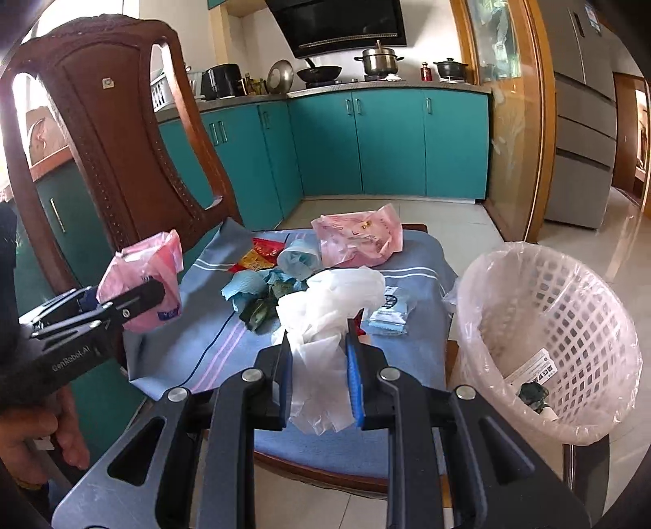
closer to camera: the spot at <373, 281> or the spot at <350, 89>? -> the spot at <373, 281>
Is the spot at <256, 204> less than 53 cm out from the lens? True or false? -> false
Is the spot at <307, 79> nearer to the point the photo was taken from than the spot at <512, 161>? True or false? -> false
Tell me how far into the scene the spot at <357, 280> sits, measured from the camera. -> 14.1 cm
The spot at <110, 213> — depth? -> 25.7 cm
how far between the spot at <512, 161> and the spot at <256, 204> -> 132.9 cm
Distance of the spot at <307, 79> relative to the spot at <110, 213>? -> 164.2 cm
